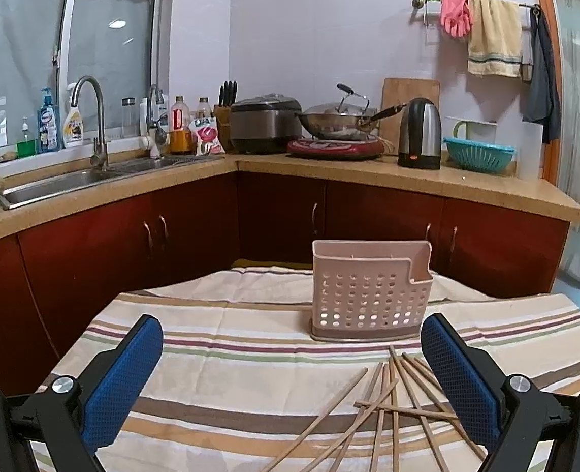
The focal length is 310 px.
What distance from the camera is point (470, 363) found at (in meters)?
0.078

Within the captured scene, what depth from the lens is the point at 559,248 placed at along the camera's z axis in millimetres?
600

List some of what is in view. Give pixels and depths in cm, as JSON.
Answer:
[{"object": "light holder", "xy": [369, 299], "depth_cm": 43.4}]

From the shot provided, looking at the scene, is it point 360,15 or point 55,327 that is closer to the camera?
point 55,327

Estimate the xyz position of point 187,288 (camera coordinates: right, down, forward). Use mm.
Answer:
(-221, 113, 645)

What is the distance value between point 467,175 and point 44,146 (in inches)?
59.84

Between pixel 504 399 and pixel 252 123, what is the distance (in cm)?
121.6

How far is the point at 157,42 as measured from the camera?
132.1 centimetres

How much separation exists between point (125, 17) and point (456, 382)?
1.879 meters

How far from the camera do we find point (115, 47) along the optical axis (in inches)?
47.25

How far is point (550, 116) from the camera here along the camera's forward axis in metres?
0.807

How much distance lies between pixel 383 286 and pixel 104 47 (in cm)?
163.7

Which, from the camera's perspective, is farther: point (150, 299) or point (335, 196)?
point (335, 196)

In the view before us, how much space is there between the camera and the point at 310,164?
0.948m

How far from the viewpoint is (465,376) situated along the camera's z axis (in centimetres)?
7.6

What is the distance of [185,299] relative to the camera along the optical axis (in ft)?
1.870

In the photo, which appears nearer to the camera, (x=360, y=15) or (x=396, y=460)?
(x=396, y=460)

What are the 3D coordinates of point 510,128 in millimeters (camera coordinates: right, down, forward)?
(909, -439, 1000)
